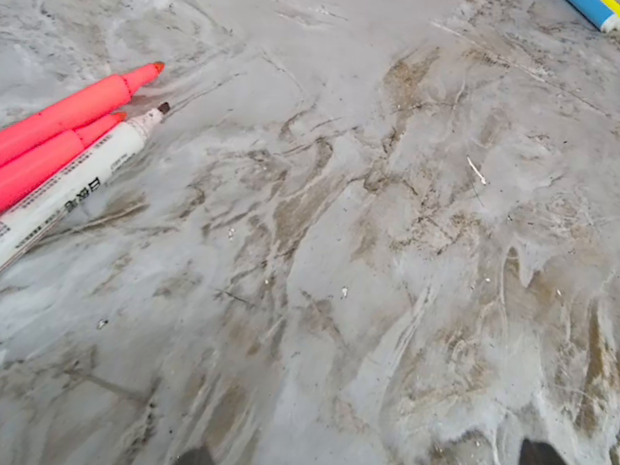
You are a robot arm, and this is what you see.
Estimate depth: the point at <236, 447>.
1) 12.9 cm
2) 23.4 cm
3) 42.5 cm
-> 2
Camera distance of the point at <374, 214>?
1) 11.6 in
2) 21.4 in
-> 1
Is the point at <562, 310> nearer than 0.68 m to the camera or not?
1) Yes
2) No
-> 1
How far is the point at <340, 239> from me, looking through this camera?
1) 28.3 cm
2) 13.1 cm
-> 1
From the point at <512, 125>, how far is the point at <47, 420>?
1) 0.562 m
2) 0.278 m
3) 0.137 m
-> 2
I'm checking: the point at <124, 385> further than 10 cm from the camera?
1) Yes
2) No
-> 1
